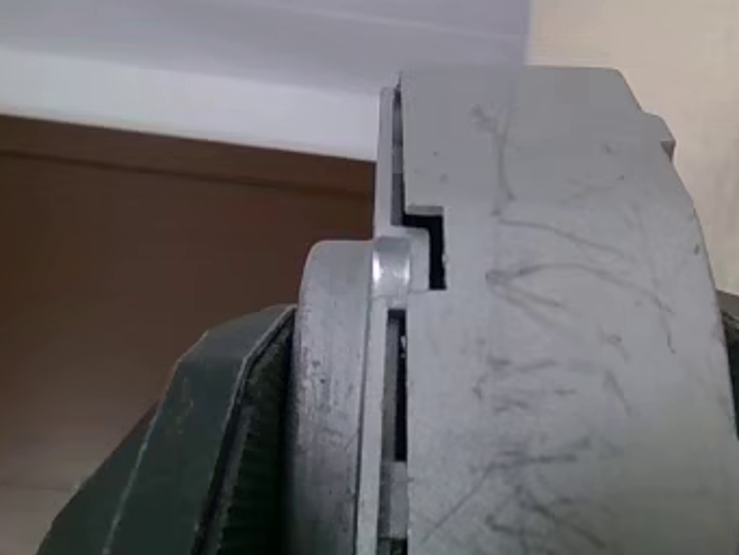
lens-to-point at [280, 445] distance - 0.081 m
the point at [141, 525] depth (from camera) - 0.064 m
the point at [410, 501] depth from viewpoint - 0.067 m
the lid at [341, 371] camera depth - 0.082 m
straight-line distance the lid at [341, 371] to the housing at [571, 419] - 0.023 m
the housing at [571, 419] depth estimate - 0.069 m
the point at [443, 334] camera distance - 0.072 m
